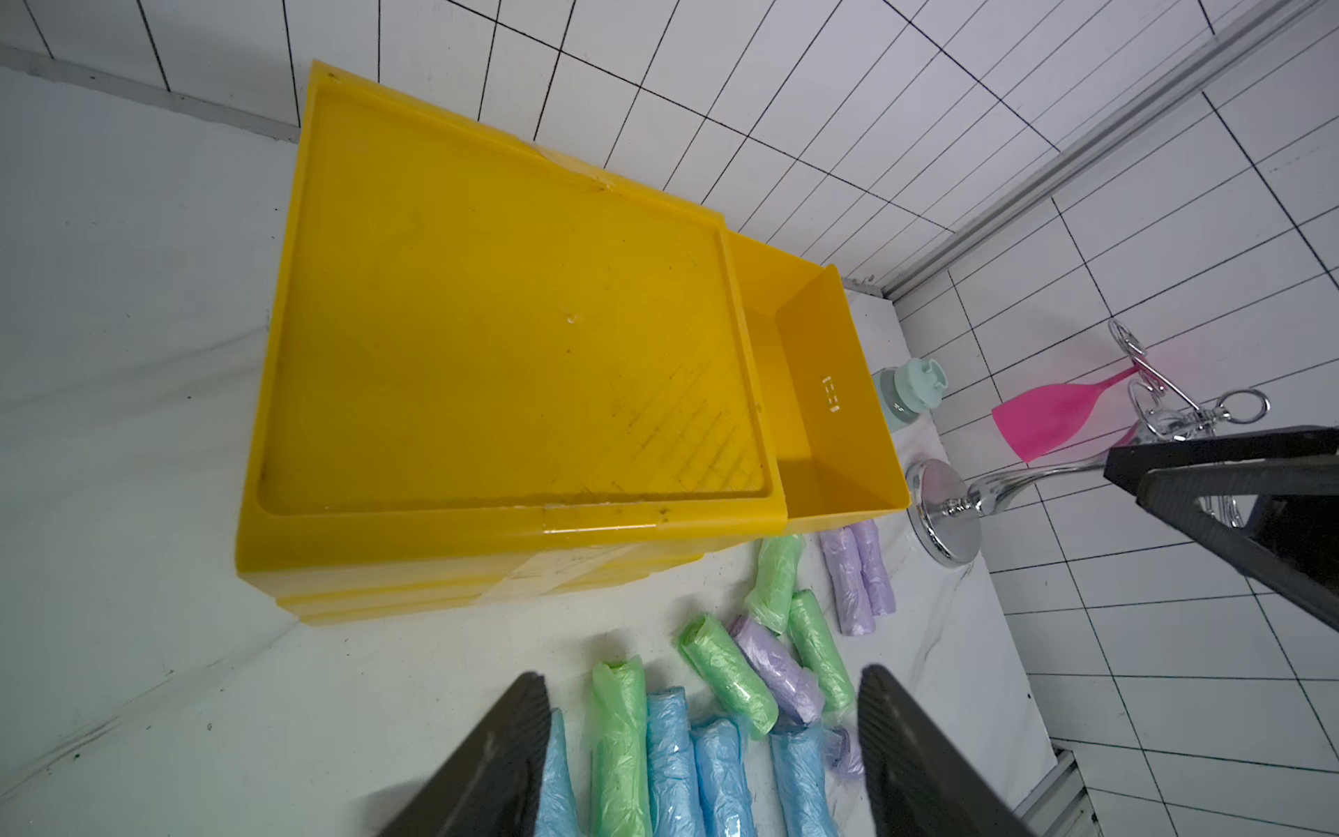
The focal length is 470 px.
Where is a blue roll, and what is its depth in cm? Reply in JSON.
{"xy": [718, 742], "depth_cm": 36.9}
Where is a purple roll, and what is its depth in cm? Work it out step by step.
Pixel: (792, 684)
Opposite edges: (743, 615), (817, 720)
Apparent size = √((817 − 743)² + (720 − 615)²) = 128 px
Actual size ≈ 11.1 cm
Depth = focal length × actual size ÷ apparent size = 470 × 11.1 ÷ 128 = 40.8 cm
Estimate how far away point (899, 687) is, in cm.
8.5
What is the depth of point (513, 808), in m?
0.080
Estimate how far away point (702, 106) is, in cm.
49.1
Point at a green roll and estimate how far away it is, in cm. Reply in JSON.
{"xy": [708, 649], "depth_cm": 39.6}
